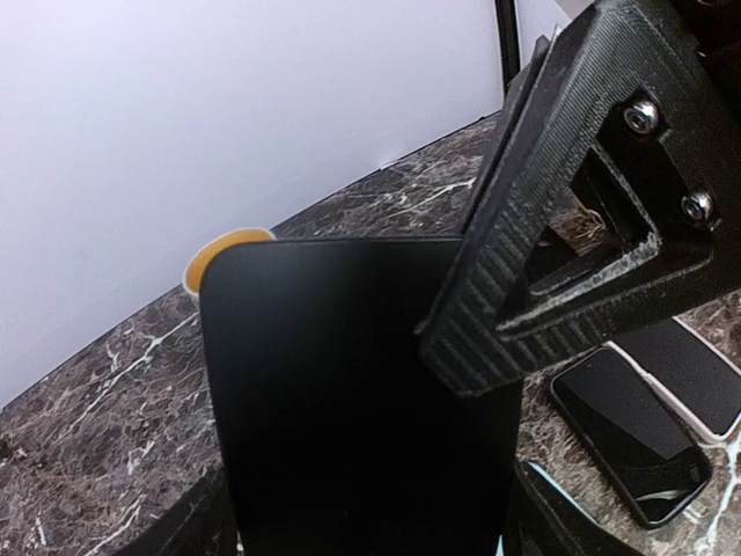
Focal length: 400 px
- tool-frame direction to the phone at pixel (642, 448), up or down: down
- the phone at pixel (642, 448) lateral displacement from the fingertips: 20.2 centimetres right
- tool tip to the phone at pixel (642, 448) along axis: 9.1 centimetres
